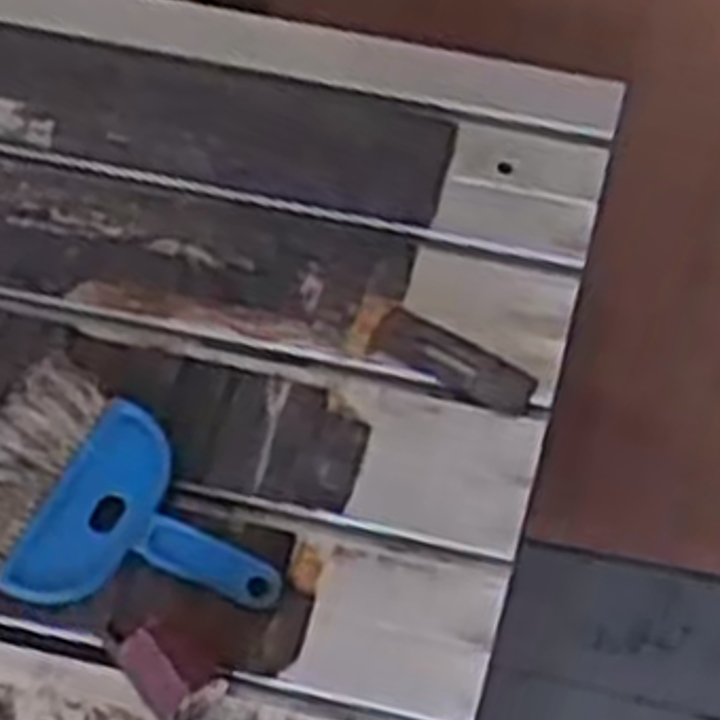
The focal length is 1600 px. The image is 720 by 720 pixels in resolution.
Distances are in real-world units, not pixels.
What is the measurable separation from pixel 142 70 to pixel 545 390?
1.137 ft

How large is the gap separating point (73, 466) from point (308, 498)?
0.421ft

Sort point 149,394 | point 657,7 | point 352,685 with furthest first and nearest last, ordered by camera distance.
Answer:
point 657,7
point 149,394
point 352,685

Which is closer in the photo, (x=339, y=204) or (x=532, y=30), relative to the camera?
(x=339, y=204)

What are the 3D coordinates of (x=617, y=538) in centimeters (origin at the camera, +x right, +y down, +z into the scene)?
(26.4, 18.3, 162.7)

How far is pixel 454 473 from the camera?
88.6 centimetres

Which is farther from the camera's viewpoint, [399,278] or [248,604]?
[399,278]

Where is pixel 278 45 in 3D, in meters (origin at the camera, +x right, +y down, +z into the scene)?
(-0.051, -0.199, 1.048)

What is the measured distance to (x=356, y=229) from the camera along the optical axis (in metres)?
0.975

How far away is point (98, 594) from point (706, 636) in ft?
3.030

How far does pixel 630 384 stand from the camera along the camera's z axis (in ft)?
4.921

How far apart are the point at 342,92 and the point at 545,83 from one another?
0.128 metres

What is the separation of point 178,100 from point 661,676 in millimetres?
853

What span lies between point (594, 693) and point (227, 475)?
0.800 metres

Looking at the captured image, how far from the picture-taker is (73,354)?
3.033ft

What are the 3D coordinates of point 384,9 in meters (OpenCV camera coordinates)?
(0.021, -0.287, 1.353)

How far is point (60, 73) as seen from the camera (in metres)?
1.049

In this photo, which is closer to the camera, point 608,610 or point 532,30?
point 532,30

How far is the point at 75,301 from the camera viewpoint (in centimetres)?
95.4

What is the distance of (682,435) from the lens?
152.9 centimetres

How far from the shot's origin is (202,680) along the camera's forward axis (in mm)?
798

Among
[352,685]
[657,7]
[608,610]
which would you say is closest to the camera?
[352,685]

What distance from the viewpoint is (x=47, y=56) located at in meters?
1.061
